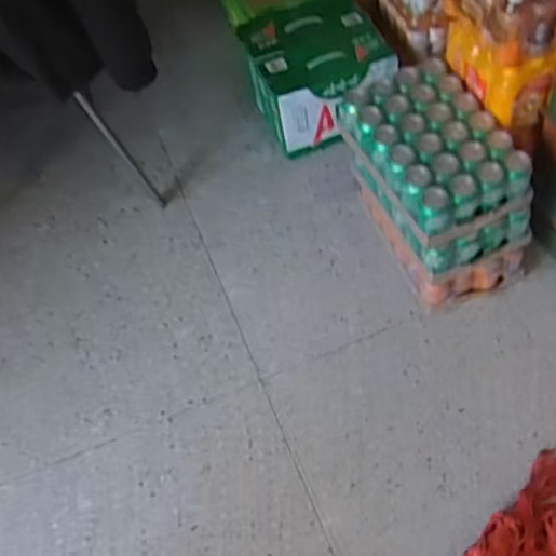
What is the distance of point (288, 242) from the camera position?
1.89 meters

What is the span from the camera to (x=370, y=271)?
1.78 metres

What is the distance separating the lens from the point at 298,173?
2.03 metres

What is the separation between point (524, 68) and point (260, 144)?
884 millimetres

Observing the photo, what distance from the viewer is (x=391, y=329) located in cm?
167.1

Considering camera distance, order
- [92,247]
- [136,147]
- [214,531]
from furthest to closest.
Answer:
[136,147]
[92,247]
[214,531]

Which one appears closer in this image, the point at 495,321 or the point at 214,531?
the point at 214,531

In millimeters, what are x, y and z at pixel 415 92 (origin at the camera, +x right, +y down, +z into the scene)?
(323, -429, 1629)

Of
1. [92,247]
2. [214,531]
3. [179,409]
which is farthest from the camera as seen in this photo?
[92,247]

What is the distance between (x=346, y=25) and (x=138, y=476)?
133.5 centimetres

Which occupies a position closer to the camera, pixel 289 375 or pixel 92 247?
pixel 289 375

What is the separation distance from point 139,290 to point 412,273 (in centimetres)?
69.9

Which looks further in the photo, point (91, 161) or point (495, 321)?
point (91, 161)

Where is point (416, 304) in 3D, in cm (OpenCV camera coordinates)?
(34.3, 6.7, 169.7)

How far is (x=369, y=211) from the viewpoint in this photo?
1.84 m

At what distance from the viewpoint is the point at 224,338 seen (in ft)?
5.68

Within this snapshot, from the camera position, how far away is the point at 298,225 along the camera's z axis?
1.92m

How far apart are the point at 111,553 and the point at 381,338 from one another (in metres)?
0.75

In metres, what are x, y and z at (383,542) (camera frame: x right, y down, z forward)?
(0.218, 0.546, 1.393)

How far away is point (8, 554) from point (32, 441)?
24.9cm

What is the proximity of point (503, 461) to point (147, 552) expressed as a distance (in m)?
0.77

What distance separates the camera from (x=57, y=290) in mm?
1890

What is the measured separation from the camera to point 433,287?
1.61m
